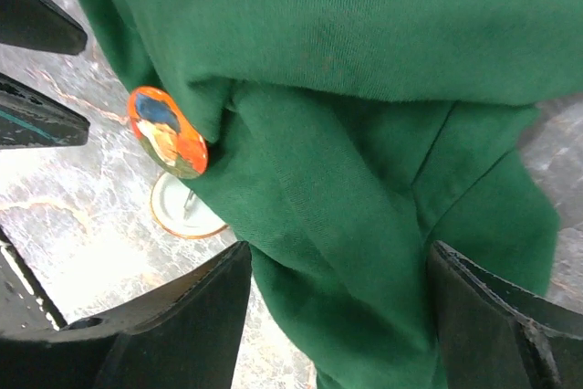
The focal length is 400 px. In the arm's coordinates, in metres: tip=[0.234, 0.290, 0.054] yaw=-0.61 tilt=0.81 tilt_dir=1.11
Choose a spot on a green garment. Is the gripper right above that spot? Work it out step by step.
Green garment: pixel (356, 89)
Spot straight below the gripper: (337, 248)
Offset right in the image ≈ 0.010 m
Offset up in the image ≈ 0.054 m
Image right, in the arm's axes = (cos(yaw), sin(yaw)) = (cos(-0.61), sin(-0.61)) = (0.820, -0.573)
Image up, in the arm's axes = (-sin(yaw), cos(yaw)) = (0.573, 0.820)
Move = offset right × image right + offset up × image up = 0.010 × (0.820, -0.573) + 0.054 × (0.573, 0.820) = (0.039, 0.039) m
Target = tip + move = (0.234, 0.290) + (0.039, 0.039) = (0.273, 0.329) m
Distance to move = √(0.039² + 0.039²) = 0.055 m
Lined up (within 0.02 m)? 0.055 ≥ 0.02, so no
